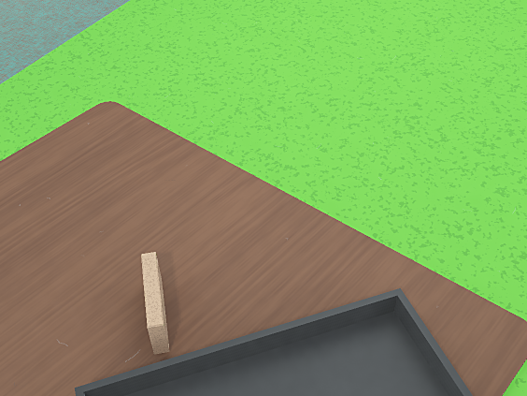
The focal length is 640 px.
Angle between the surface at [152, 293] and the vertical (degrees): 90
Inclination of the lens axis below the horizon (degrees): 42
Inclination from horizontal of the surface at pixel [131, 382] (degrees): 89
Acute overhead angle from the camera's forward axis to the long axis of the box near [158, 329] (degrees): 10
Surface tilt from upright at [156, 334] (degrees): 0
